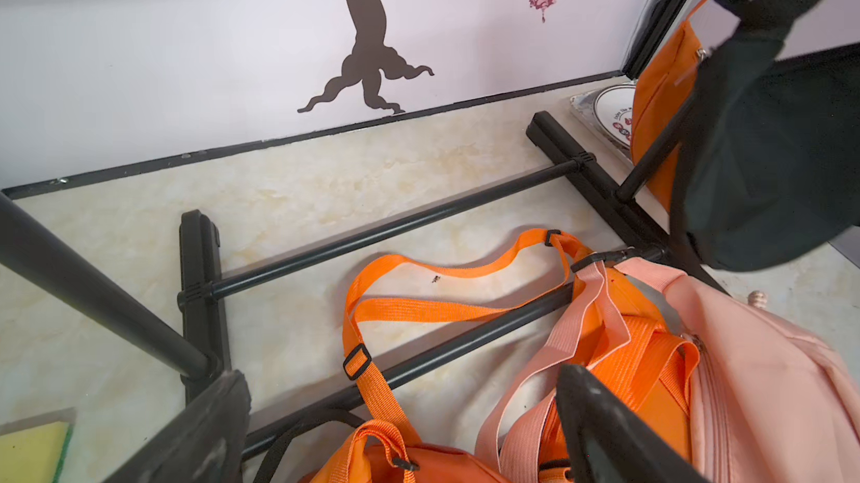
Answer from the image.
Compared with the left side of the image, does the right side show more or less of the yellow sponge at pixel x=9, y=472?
less

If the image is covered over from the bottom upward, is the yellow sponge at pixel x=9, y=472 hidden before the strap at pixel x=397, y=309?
yes

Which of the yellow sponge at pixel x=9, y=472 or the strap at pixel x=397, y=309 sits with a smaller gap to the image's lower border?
the yellow sponge

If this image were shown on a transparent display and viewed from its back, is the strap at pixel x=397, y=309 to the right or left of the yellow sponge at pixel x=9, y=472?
left

